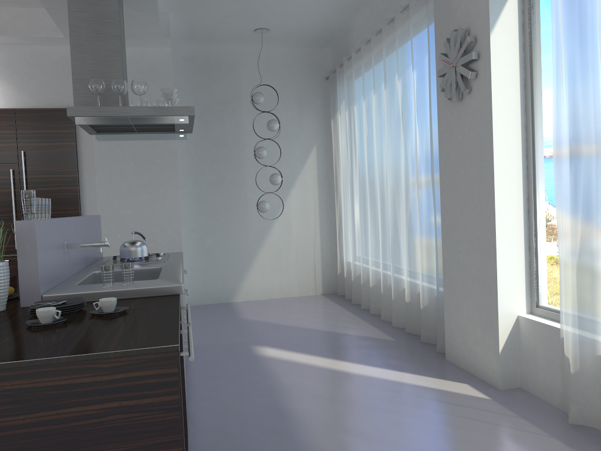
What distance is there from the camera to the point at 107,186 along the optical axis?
235 inches

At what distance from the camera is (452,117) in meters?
3.94

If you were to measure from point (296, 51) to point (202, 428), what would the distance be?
5.57 meters

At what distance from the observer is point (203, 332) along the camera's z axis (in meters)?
5.55

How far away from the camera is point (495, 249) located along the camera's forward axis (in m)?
3.49

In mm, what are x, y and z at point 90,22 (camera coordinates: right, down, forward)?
(-1633, -1579, 4052)

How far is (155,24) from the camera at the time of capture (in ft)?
17.3

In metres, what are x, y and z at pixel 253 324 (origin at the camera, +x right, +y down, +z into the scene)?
(-0.52, 1.10, 5.80)

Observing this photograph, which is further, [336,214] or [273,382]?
[336,214]

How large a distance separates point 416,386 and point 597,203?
172 centimetres

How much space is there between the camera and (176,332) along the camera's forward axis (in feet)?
6.54

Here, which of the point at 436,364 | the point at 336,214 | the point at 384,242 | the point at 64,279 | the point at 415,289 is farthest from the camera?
the point at 336,214

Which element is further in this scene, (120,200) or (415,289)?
(120,200)

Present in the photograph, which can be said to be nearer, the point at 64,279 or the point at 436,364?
the point at 64,279

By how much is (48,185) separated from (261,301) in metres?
3.03

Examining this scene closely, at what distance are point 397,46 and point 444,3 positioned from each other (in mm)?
964

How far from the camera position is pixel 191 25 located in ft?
20.4

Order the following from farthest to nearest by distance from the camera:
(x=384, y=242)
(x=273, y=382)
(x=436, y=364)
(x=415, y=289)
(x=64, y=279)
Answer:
1. (x=384, y=242)
2. (x=415, y=289)
3. (x=436, y=364)
4. (x=273, y=382)
5. (x=64, y=279)

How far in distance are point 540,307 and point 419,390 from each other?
984mm

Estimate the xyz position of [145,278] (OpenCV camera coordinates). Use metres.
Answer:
(-1.13, 0.39, 3.79)

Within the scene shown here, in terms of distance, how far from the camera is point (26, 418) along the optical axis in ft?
5.60

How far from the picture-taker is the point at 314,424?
3.11 meters

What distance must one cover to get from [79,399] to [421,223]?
350cm
